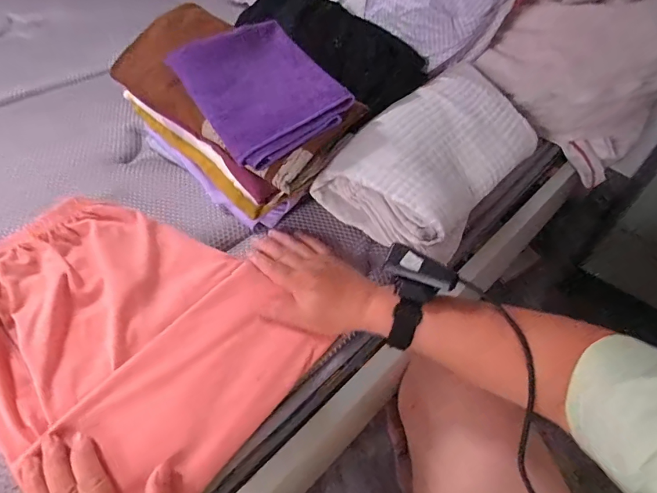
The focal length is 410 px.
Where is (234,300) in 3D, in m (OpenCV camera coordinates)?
(-0.093, 0.054, 0.427)

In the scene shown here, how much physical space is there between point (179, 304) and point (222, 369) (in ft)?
0.277

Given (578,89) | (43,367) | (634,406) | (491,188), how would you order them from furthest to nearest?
(578,89)
(491,188)
(43,367)
(634,406)

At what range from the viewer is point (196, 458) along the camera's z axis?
35.3cm

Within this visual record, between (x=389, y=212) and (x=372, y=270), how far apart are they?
7.0 cm

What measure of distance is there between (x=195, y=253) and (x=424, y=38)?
1.247 ft

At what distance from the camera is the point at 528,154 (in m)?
0.509

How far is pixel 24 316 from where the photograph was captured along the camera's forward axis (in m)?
0.411

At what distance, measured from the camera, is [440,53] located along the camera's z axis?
0.519 meters

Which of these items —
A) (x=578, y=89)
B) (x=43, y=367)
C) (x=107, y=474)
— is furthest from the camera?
(x=578, y=89)

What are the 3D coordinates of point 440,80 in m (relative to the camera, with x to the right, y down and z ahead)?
(0.148, -0.218, 0.535)

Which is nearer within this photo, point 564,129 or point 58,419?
point 58,419

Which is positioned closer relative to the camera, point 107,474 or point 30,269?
point 107,474

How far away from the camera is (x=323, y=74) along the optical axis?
453 millimetres

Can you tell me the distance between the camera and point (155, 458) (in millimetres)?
346

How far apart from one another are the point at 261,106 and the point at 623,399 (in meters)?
0.407

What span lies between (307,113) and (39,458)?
376 mm

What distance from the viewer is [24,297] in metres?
0.425

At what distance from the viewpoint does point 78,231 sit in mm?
475

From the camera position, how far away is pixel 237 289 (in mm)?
437

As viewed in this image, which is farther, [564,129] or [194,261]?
[564,129]

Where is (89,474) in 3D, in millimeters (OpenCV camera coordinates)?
(-180, 173, 332)

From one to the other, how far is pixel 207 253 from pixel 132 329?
0.348 ft
